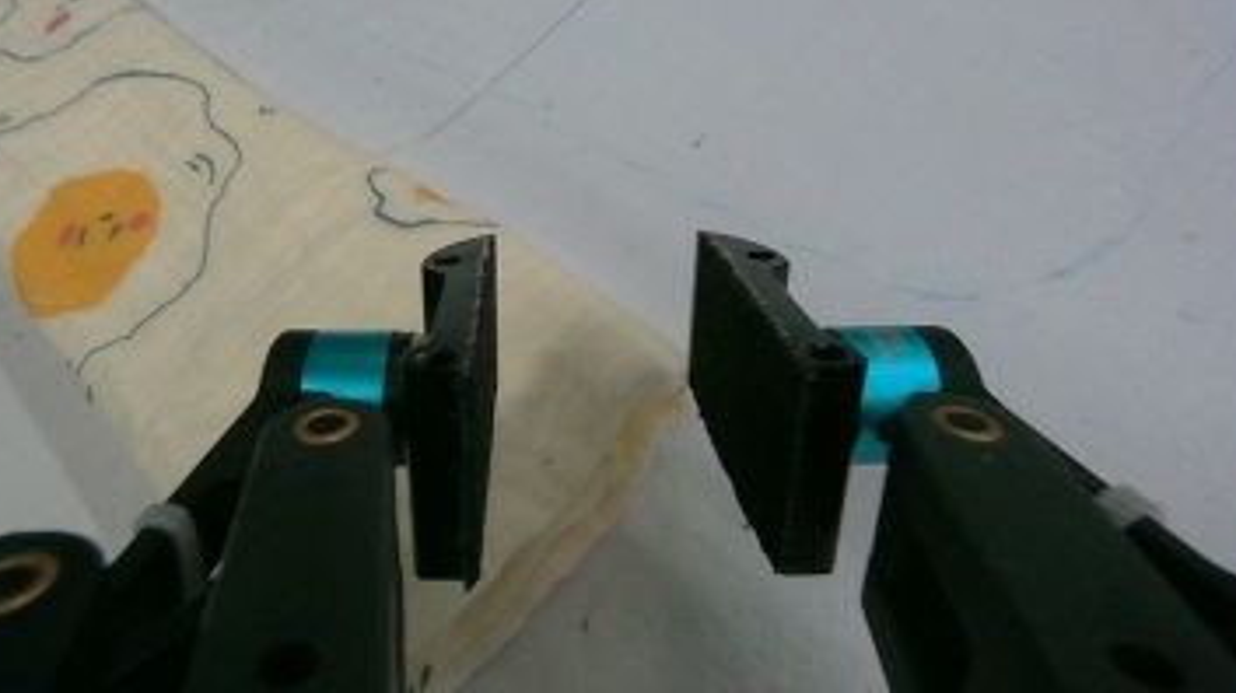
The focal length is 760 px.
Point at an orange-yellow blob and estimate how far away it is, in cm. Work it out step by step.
Pixel: (82, 243)
Edges: (29, 311), (136, 172)
Size in pixels = sqrt((136 - 29)**2 + (311 - 172)**2) = 175 px
Physical size ~ 3.5 cm
Distance from the camera = focal length * physical size / size in pixels = 760 * 3.5 / 175 = 15.2 cm
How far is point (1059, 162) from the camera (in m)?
0.142
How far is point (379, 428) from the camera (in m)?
0.067
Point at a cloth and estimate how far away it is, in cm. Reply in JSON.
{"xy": [190, 229], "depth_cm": 14.9}
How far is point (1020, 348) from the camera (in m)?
0.125
